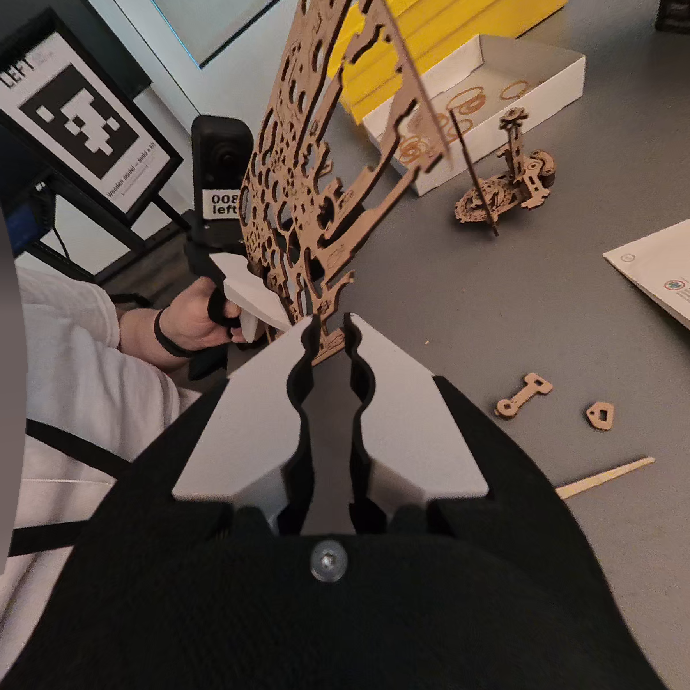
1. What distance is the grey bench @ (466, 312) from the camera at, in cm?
24.6 centimetres
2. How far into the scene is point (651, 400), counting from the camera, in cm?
17.0 centimetres
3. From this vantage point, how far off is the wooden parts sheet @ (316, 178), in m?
0.157 metres
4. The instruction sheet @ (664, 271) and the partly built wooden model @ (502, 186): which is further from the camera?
the partly built wooden model
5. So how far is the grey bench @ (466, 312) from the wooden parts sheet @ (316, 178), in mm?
151 millimetres
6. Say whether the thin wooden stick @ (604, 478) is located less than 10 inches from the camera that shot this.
yes
